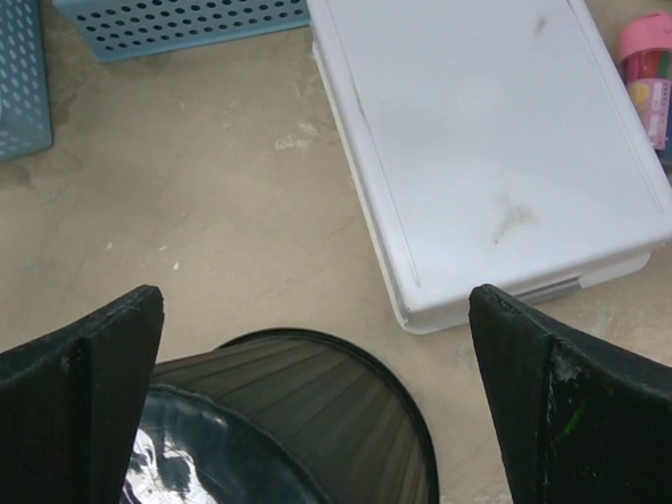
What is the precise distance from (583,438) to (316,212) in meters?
0.38

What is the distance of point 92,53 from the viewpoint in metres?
0.52

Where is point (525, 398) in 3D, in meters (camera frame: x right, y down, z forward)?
(0.040, 0.031, 0.113)

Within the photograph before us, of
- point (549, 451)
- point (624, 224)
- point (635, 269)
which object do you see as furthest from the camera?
point (635, 269)

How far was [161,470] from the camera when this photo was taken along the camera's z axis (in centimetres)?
17.0

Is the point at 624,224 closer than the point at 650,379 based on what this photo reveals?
No

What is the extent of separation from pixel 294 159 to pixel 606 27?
29.7 cm

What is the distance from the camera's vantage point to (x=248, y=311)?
455mm

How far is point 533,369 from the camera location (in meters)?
0.11

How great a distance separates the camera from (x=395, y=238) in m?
0.36

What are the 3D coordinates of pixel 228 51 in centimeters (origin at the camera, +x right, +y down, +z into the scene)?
(-10.5, -19.6, 49.9)

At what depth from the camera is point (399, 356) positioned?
43.2 centimetres

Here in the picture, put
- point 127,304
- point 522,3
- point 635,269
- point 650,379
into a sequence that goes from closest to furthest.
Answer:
point 650,379, point 127,304, point 522,3, point 635,269

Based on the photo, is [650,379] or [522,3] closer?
[650,379]

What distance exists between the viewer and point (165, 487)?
0.556 ft

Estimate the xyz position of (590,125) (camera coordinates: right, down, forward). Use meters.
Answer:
(0.173, -0.086, 0.356)

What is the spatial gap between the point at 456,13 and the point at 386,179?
0.449 ft

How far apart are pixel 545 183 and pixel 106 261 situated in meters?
0.38

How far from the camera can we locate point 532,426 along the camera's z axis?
0.11m

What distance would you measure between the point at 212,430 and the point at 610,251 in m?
0.28

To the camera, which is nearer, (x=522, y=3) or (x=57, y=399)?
(x=57, y=399)

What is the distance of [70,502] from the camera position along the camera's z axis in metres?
0.10

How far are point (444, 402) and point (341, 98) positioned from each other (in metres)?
0.25
